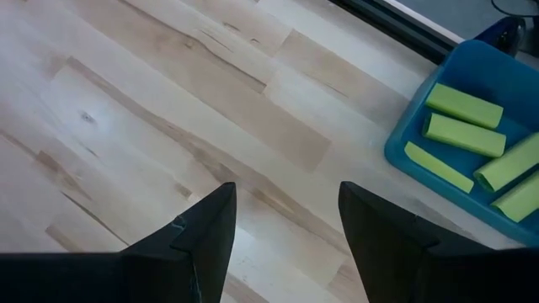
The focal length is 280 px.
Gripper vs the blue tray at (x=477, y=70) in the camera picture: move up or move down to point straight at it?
I'd say up.
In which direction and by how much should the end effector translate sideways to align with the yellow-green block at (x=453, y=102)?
Maybe 18.2 centimetres right.
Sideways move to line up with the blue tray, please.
That's 18.9 centimetres right.
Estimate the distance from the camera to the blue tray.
The camera is 25.9 centimetres from the blue tray.
